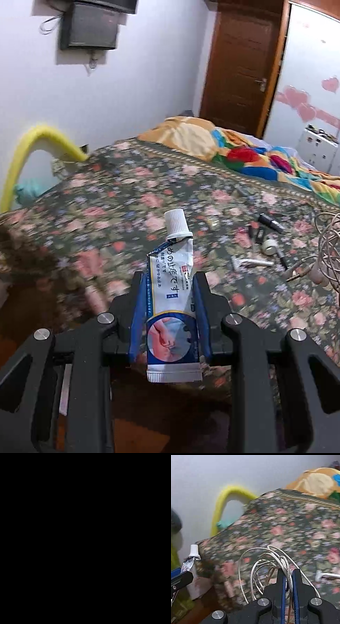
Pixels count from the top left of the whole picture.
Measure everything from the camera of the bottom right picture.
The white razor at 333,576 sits 14.0 in from the camera.
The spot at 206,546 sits 26.2 in from the camera.
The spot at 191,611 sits 38.4 in from the camera.
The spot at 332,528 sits 20.0 in from the camera.
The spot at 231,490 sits 48.8 in from the camera.
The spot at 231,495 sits 50.6 in from the camera.
